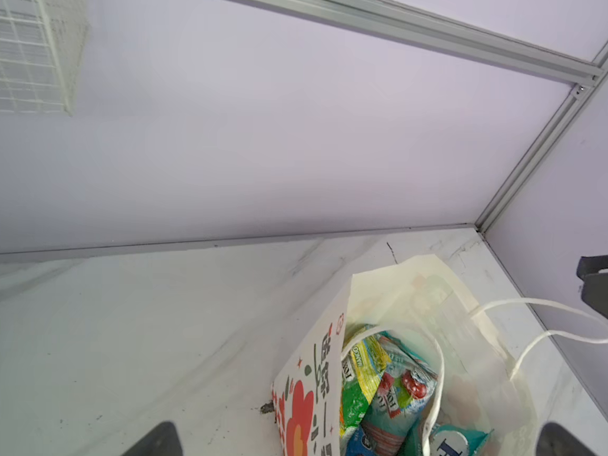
(1) From this vantage point, how far off is the spot at <273, 327> (inches)? Digits only.
Solution: 22.2
(2) How far apart, point to point, are the spot at <295, 384> and the spot at <53, 258> (inches)? Digits only.
Solution: 16.3
(3) Which is closer to the camera if you compare the spot at <149, 287> and the spot at <32, 112>?
Solution: spot at <32, 112>
(4) How far does the spot at <501, 3> lie from the point of view of this shot (inches)? Digits only.
Solution: 19.0
(5) Tell me the distance between the camera and the spot at <53, 258>. I need it in inches. Digits only.
Solution: 22.6
